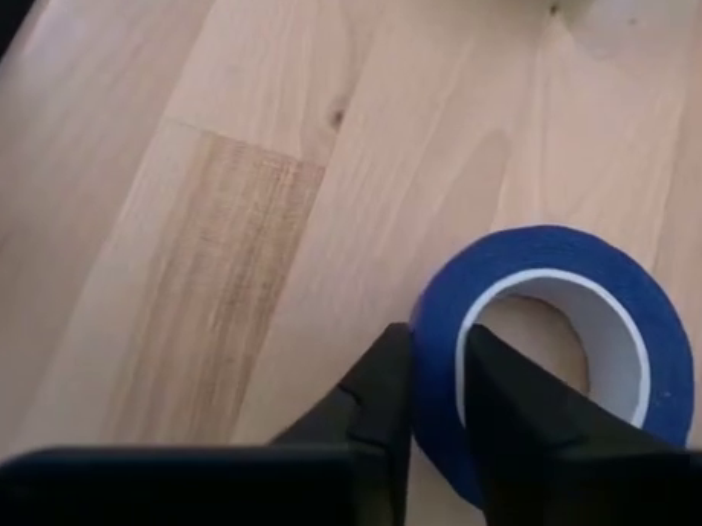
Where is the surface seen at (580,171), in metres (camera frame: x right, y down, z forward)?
(0.061, -0.024, 0.126)

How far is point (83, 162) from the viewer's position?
126 mm

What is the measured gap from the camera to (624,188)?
12.5 centimetres

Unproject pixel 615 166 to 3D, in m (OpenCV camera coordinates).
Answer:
(0.071, -0.026, 0.126)

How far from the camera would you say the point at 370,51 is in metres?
0.133

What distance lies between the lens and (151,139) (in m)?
0.128

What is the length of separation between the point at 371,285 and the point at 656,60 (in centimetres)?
10.4

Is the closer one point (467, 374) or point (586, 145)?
point (467, 374)

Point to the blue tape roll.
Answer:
(550, 357)

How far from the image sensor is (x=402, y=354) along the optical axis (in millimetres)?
88

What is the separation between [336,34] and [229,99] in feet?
0.111

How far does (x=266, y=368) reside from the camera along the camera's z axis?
11.6cm

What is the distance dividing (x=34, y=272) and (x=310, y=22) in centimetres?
9.3

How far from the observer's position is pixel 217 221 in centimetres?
12.3

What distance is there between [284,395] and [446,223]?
0.057m

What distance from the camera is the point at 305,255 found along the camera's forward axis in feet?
0.399
